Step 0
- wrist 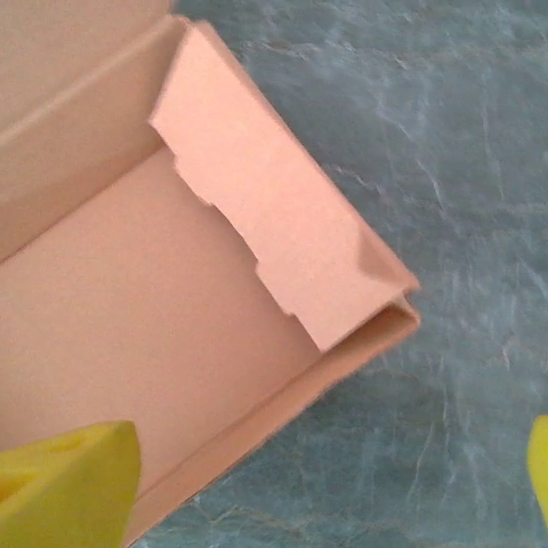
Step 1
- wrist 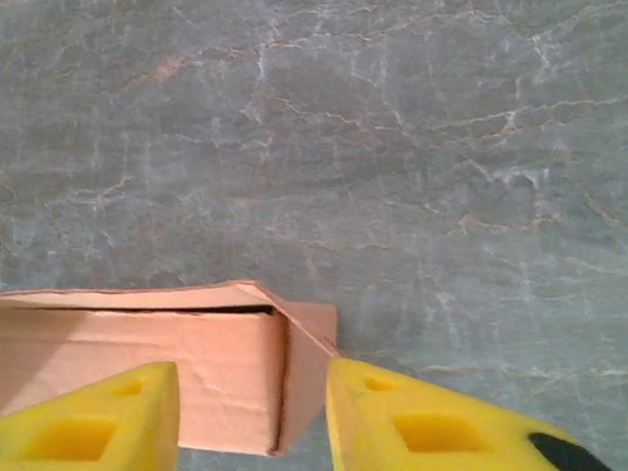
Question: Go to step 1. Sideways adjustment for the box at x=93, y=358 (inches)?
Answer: Left 1.9 inches

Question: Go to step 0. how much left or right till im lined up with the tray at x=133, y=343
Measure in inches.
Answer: Left 2.8 inches

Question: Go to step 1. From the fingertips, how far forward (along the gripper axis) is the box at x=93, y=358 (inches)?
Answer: 1.9 inches

